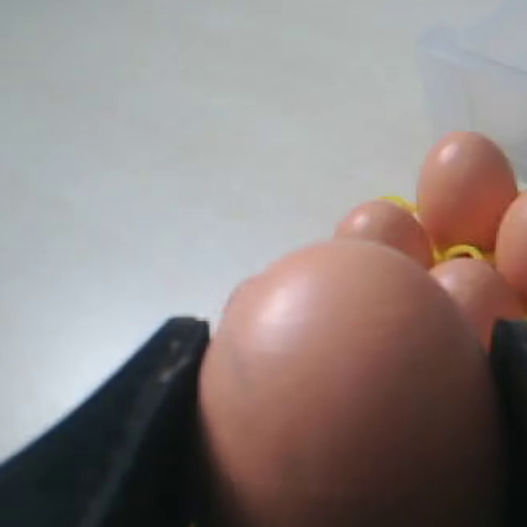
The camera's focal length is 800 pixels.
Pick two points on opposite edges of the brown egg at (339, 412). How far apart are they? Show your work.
Real span ≈ 3.7 cm
Endpoints: (200, 412), (498, 412)
Apparent span = 498 - 200 = 298 px
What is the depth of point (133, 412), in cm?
8.8
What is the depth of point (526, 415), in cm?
9.9
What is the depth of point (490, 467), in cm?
9.8
